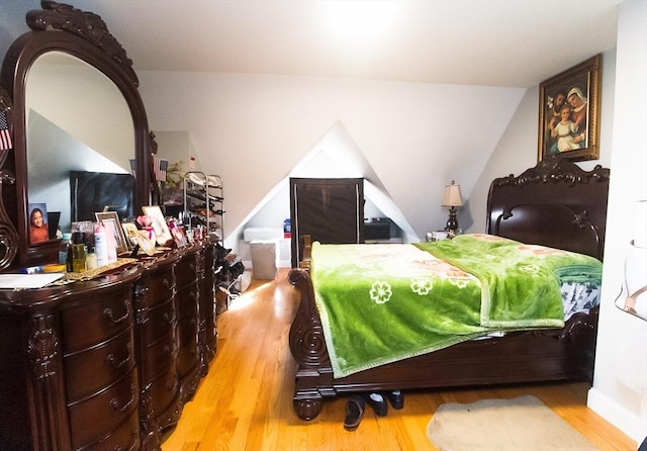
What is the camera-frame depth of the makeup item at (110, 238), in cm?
149.0
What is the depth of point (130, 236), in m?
1.674
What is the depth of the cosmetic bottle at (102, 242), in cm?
138.2
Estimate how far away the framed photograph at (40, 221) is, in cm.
139.6
